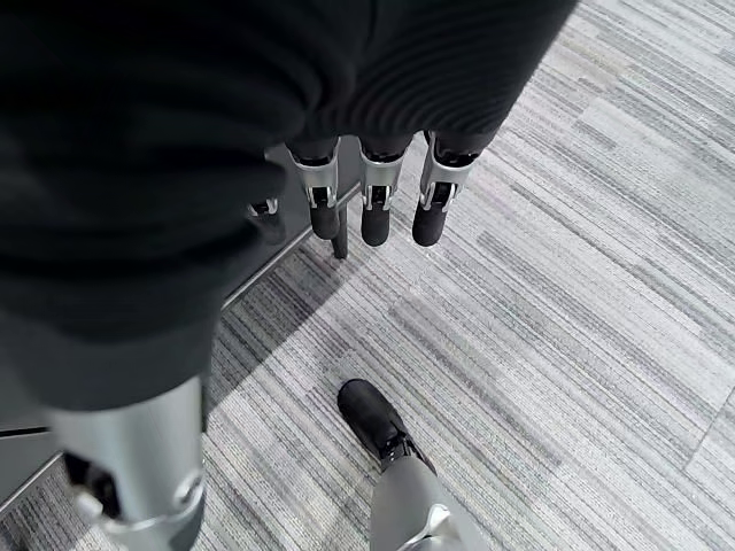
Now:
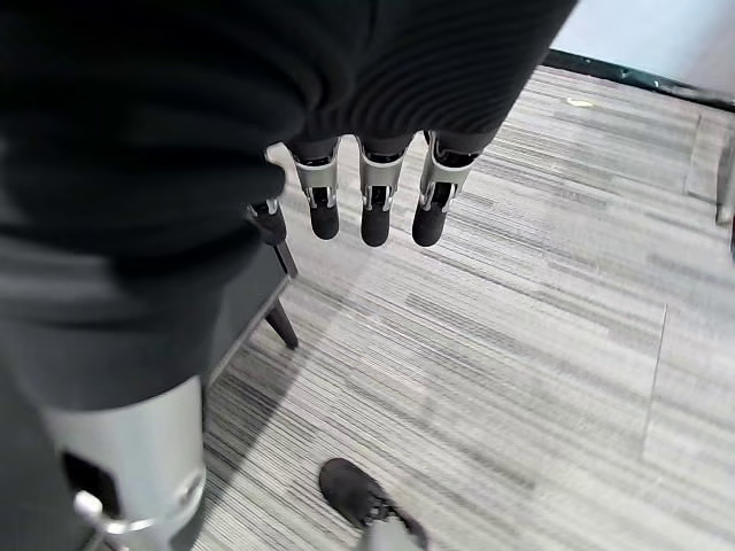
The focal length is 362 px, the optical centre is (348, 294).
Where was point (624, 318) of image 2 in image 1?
[722, 321]
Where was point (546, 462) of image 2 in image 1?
[580, 444]
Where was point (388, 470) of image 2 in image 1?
[412, 405]
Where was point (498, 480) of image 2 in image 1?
[524, 447]
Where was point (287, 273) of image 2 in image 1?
hidden
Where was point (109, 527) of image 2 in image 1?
on the gripper
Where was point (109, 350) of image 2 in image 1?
on the gripper
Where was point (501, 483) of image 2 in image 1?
[526, 451]
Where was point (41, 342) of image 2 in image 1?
on the gripper
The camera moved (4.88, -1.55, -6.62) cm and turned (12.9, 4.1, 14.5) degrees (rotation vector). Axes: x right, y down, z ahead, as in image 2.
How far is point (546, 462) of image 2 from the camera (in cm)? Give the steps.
In image 1: (580, 444)
Lens distortion: small
Corrected for the turn = (580, 444) rotated by (-12.9, -4.1, -14.5) degrees = (609, 472)
Shift in x = 609 - 546 = 63 px
Pixels from centre = 609 - 348 = 261 px
Depth = (focal length * move right - pixels from centre * move ahead) / shift = (362 * 4.88 - 261 * (-6.62)) / 63 = (1766.56 - (-1727.82)) / 63 = 3494.38 / 63 = 55.5 cm
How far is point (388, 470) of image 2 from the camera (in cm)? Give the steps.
In image 1: (412, 405)
Lens distortion: small
Corrected for the turn = (412, 405) rotated by (-12.9, -4.1, -14.5) degrees = (429, 480)
Shift in x = 429 - 388 = 41 px
Pixels from centre = 429 - 348 = 81 px
Depth = (focal length * move right - pixels from centre * move ahead) / shift = (362 * 4.88 - 81 * (-6.62)) / 41 = (1766.56 - (-536.22)) / 41 = 2302.78 / 41 = 56.2 cm
